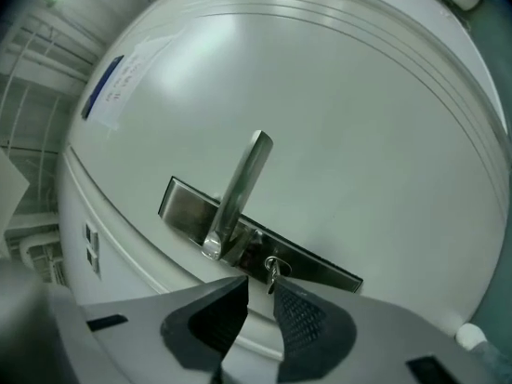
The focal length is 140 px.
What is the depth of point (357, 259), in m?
0.167
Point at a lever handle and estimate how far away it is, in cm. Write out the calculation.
Location: (244, 181)
Opposite edges: (226, 189), (247, 199)
Size in pixels = √((247 - 226)² + (199 - 189)²) = 23 px
Actual size ≈ 2.0 cm
Distance from the camera = focal length · actual size / size in pixels = 140 · 2.0 / 23 = 12.2 cm
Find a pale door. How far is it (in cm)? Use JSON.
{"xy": [356, 107], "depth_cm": 16.0}
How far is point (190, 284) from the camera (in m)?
0.218
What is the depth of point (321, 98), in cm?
16.6
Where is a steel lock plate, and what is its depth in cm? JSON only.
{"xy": [322, 266], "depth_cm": 16.8}
